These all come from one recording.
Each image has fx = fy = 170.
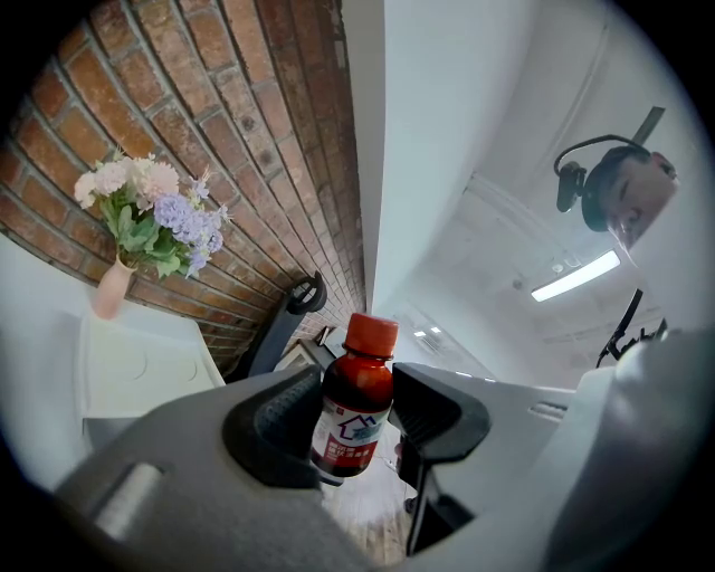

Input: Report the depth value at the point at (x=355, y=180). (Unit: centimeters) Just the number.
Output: 53.9
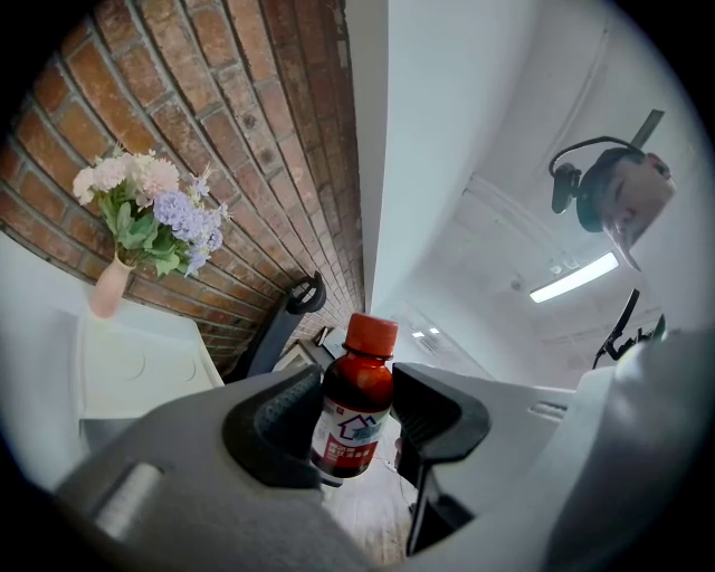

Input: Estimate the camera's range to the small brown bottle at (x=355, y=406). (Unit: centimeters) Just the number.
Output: 7.6
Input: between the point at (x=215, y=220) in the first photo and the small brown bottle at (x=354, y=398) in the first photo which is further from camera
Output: point at (x=215, y=220) in the first photo
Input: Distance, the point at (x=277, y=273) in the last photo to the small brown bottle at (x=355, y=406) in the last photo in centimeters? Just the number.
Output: 58.7
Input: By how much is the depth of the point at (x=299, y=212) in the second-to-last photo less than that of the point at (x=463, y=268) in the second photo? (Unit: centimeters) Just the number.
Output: 212.6
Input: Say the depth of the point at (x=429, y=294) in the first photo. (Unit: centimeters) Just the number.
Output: 278.7
